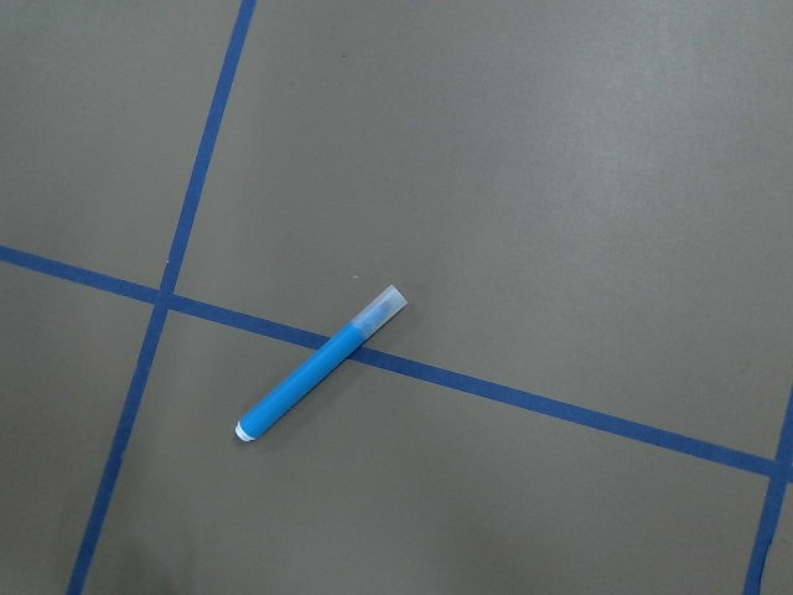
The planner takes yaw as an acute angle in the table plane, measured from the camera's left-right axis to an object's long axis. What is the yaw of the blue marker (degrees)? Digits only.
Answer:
42
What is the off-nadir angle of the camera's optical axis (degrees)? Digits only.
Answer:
7
